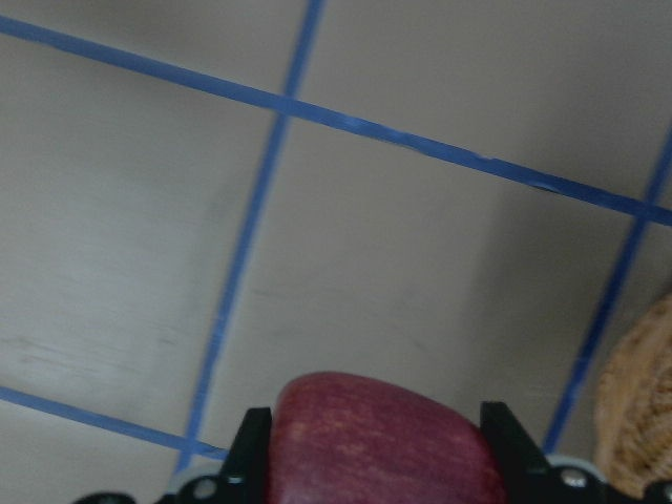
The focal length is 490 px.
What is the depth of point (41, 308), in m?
0.325
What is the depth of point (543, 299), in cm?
31.6
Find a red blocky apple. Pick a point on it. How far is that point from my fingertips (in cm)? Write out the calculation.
Where the fingertips would meet: at (374, 427), depth ~ 16.0 cm
Red blocky apple: at (358, 440), depth ~ 13.3 cm
Ahead = object depth - fingertip depth = 13.3 - 16.0 = -2.7 cm
Right of the fingertips ~ -0.6 cm
Down from the fingertips ~ -0.6 cm
Distance = sqrt(ahead**2 + right**2 + down**2) = sqrt((-2.7)**2 + (-0.6)**2 + (-0.6)**2) = 2.8 cm
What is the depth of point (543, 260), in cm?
31.2
